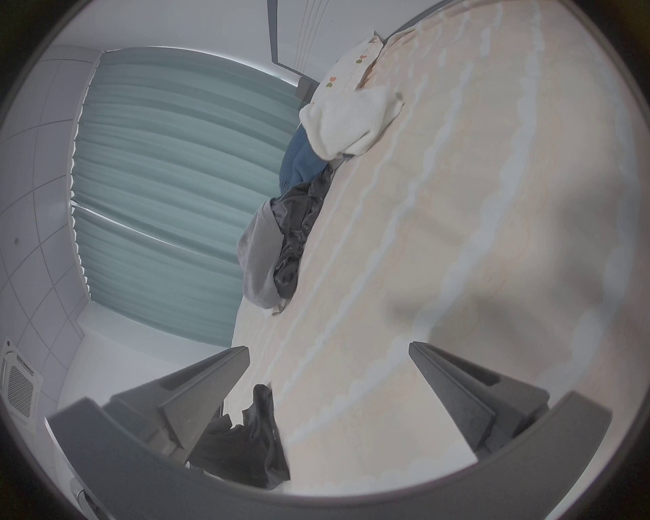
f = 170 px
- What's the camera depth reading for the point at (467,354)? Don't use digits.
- seven centimetres
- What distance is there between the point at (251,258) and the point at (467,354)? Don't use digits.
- thirty-four centimetres
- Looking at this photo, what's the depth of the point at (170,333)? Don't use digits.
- one hundred ninety-seven centimetres
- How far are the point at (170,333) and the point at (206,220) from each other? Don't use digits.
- one hundred ninety-nine centimetres
